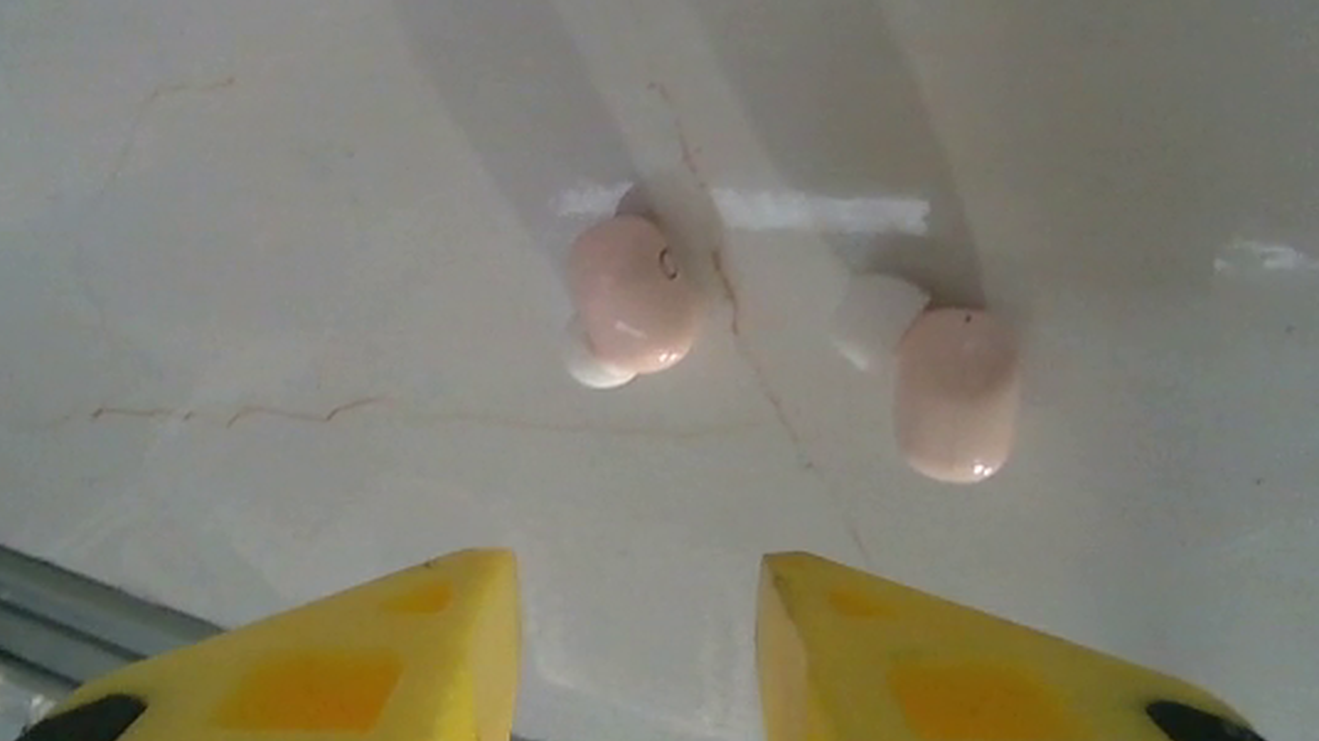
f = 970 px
Quick one: is the peach-pink earbud at (951, 360) under 0.41 inches wide?
nope
